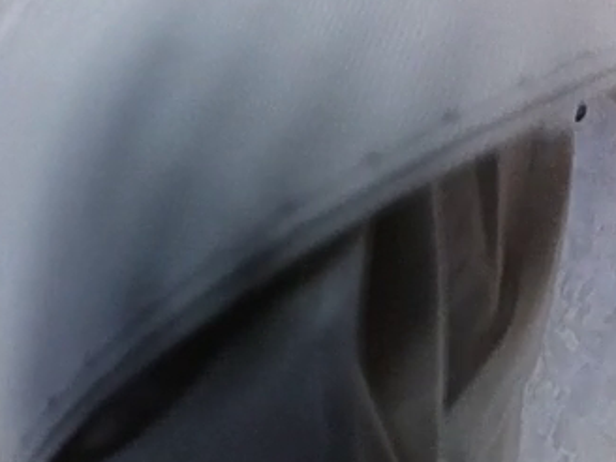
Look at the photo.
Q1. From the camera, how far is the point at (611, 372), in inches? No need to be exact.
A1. Roughly 12 in from the viewpoint.

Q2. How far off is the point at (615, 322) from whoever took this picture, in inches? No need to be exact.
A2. Looks like 12 in.

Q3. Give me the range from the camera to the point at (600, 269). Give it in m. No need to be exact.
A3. 0.33 m or so.

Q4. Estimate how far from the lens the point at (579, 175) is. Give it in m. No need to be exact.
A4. 0.36 m.

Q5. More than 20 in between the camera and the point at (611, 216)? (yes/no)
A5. No.

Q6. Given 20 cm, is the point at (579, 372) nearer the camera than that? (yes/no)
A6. No.

